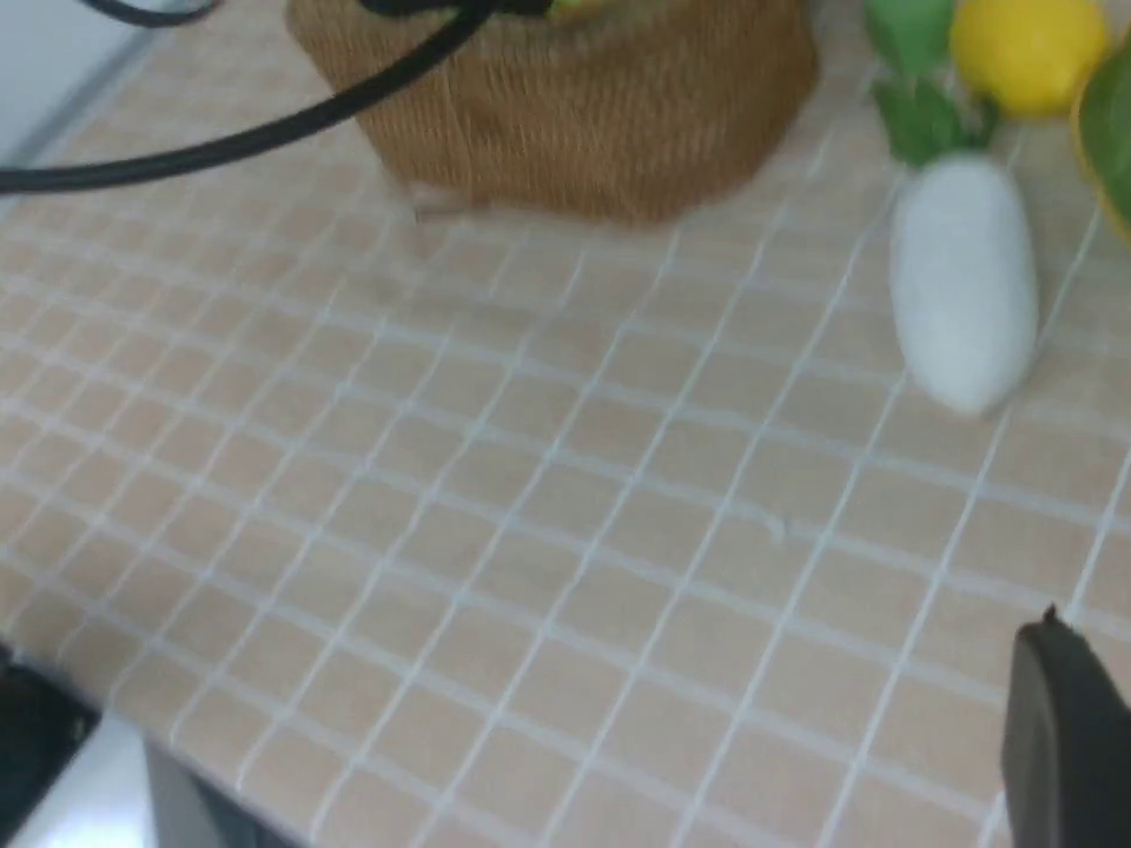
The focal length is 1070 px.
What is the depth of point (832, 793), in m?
0.374
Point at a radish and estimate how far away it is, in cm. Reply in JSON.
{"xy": [960, 239], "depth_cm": 42.5}
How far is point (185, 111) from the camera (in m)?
0.811
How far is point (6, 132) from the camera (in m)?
0.896
